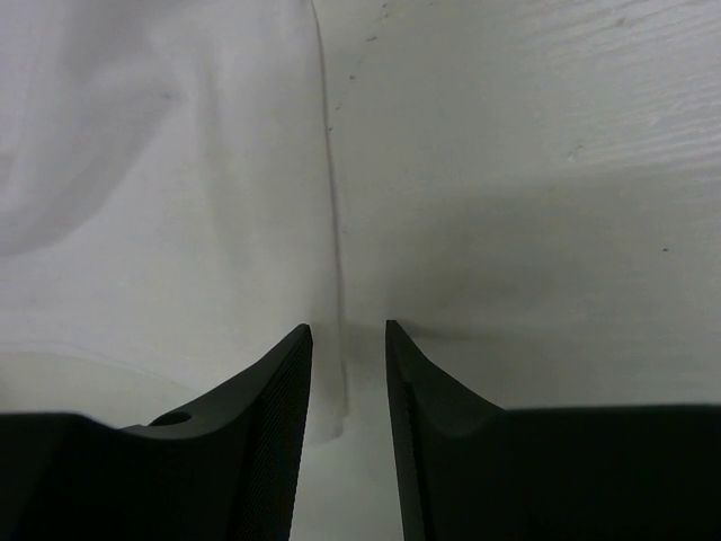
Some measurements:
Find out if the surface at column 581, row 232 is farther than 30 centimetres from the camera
no
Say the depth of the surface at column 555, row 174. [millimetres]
approximately 113 millimetres
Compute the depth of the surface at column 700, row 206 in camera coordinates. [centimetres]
approximately 10.1 centimetres
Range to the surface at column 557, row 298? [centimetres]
approximately 12.2 centimetres
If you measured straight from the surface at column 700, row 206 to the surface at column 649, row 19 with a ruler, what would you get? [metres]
approximately 0.043 metres
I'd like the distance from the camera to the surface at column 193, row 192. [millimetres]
approximately 178 millimetres
